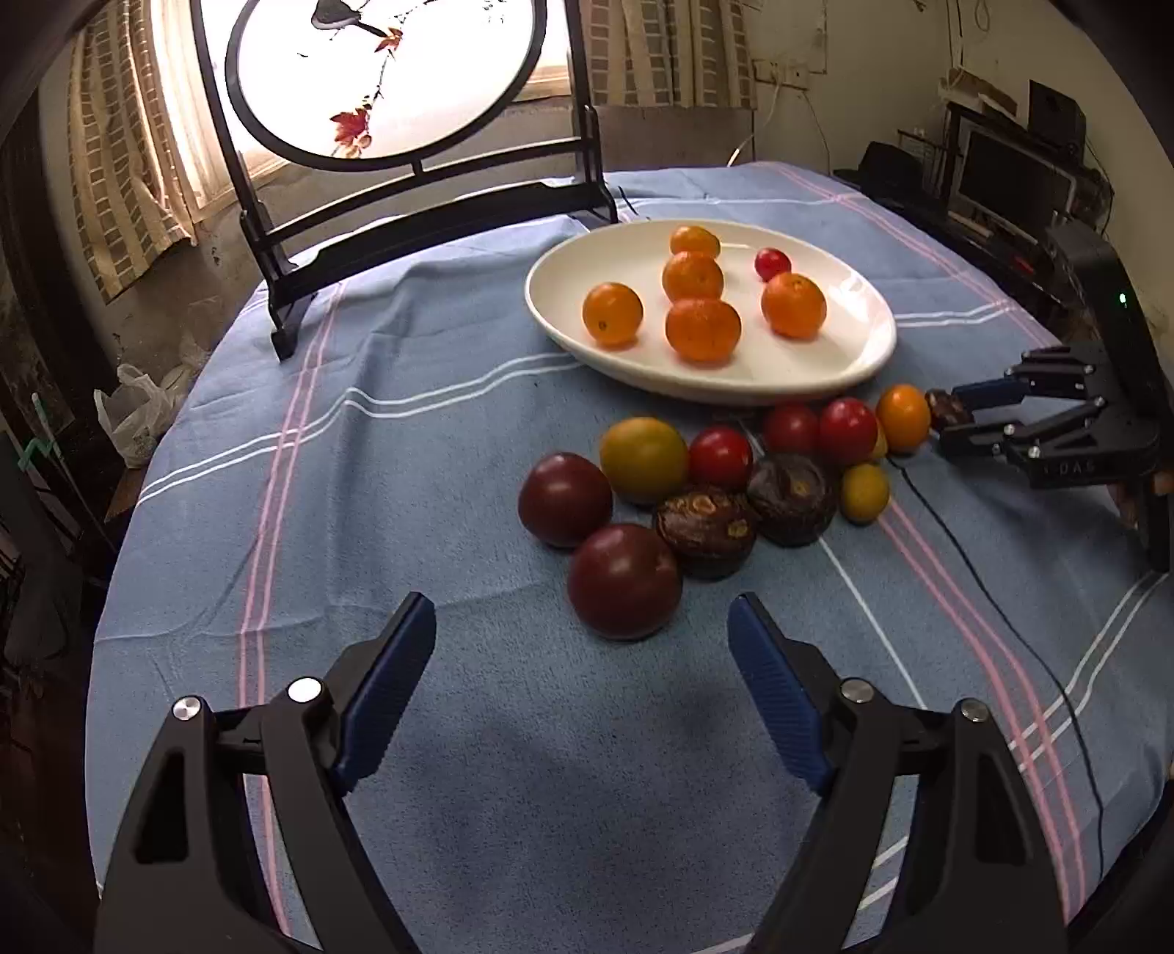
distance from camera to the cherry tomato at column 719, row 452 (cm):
19.2
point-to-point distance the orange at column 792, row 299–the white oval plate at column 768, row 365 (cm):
4.9
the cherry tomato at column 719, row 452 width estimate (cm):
2.9
